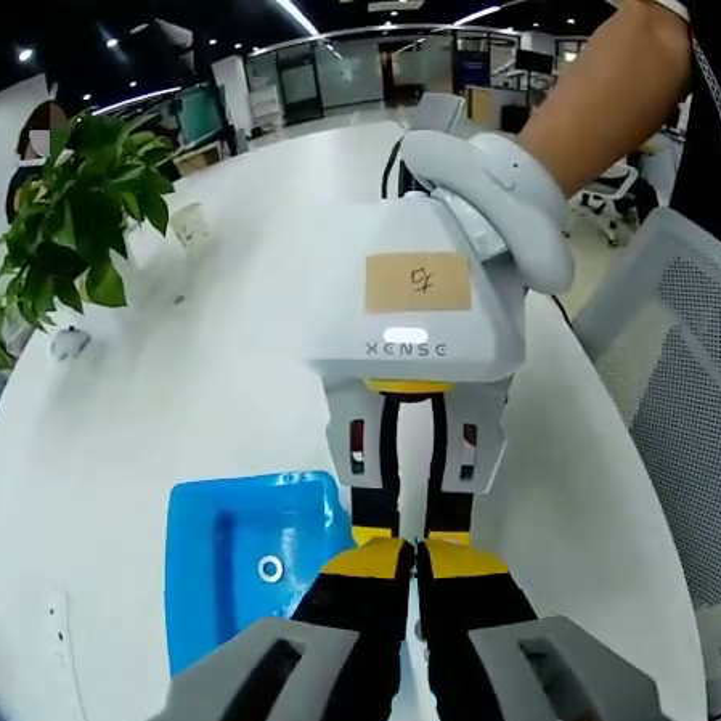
<question>Roughly how long would you say the tan sticker seen at (402, 280) is? A rough figure will do.</question>
<answer>1 inch.</answer>
<question>Based on this photo, what's the distance between the blue container seen at (249, 541) and the tan sticker seen at (402, 280)? A rough figure will do.</question>
<answer>9 inches.</answer>
<question>Tell me the distance from the viewpoint to the tan sticker seen at (402, 280). A rough figure will do.</question>
<answer>3 inches.</answer>
